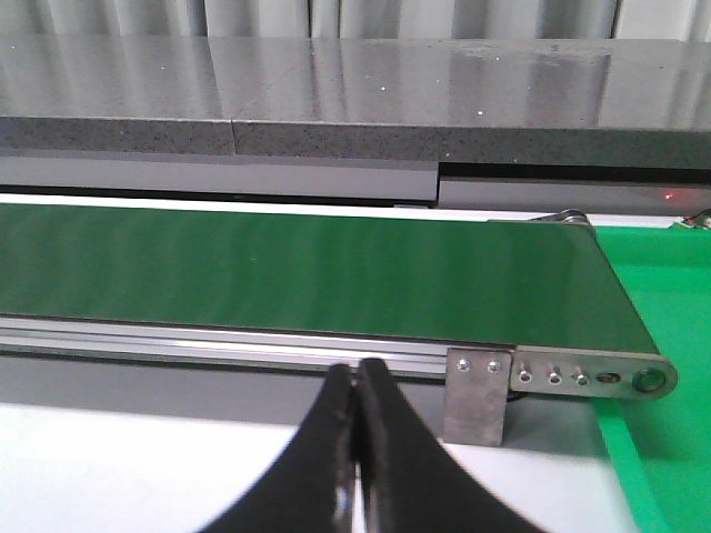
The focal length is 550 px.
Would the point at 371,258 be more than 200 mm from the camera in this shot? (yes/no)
Yes

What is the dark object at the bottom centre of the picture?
It appears to be the dark, pointed gripper of the camera's own device.

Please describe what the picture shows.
The picture shows a flat green surface with a metallic edge, resembling a conveyor belt, in front of a grey stone-like ledge, with a bright green surface to the right and a dark gripper in the foreground.

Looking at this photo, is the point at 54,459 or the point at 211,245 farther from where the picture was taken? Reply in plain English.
Given the point at 54,459 and the point at 211,245, the farther one from the lens is the point at 211,245.

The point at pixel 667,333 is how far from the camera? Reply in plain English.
The point at pixel 667,333 sits 403 mm from the camera.

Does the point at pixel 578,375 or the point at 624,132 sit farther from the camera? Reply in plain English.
Of the point at pixel 578,375 and the point at 624,132, the more distant from the viewpoint is the point at 624,132.

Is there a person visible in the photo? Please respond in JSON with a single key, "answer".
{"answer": "no"}

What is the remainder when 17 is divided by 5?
The remainder is 2.

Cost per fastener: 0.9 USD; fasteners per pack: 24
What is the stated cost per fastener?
The stated cost per fastener is 0.9 USD.

